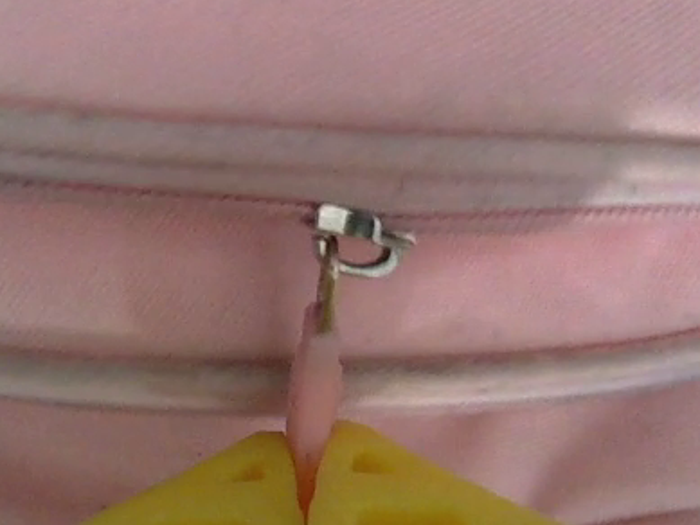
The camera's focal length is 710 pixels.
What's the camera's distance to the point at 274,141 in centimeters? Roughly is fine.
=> 9
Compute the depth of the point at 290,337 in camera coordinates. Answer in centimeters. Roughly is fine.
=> 10
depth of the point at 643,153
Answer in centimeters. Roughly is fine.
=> 10
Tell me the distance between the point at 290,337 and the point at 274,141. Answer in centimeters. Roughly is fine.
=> 3
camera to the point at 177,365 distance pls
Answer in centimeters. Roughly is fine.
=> 10
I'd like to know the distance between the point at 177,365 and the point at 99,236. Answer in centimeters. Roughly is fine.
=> 2
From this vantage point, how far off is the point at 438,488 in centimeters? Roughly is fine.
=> 8
